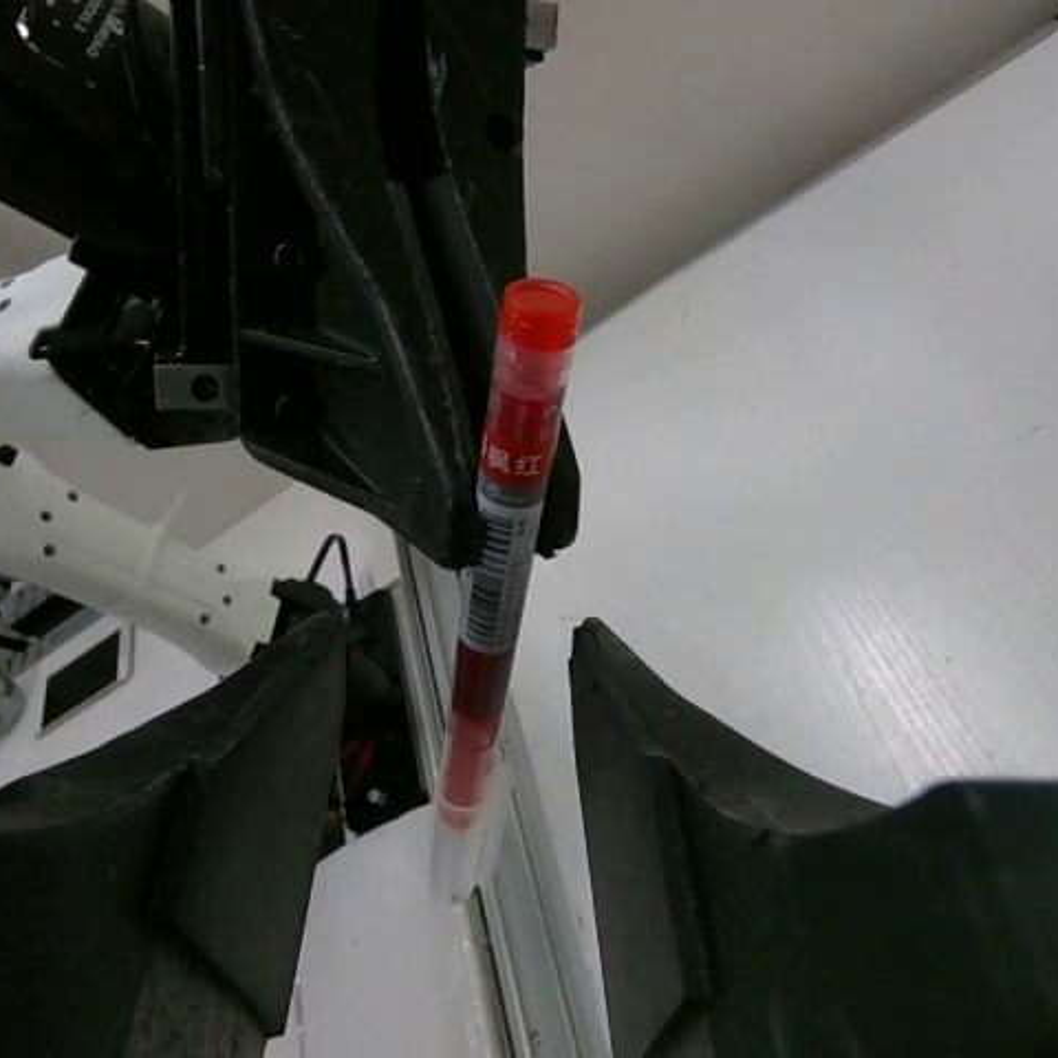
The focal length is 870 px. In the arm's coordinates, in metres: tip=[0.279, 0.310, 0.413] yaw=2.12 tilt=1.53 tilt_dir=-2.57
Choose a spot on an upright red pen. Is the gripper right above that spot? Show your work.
Upright red pen: at (503, 508)
Where the gripper would land: (897, 984)
Offset right in the image ~ 0.027 m (measured parallel to the ground, though from here the point appears left of the landing spot)
Offset up in the image ~ -0.002 m
Image right, in the arm's axes = (cos(yaw), sin(yaw)) = (cos(2.12), sin(2.12)) = (-0.522, 0.853)
Image up, in the arm's axes = (-sin(yaw), cos(yaw)) = (-0.853, -0.522)
Move = offset right * image right + offset up * image up = 0.027 * (-0.522, 0.853) + (-0.002) * (-0.853, -0.522) = (-0.012, 0.024) m
Goal = tip + move = (0.279, 0.310) + (-0.012, 0.024) = (0.267, 0.334) m
Distance to move = sqrt((-0.012)**2 + 0.024**2) = 0.027 m
Lined up (within 0.02 m)? 0.027 >= 0.02, so no
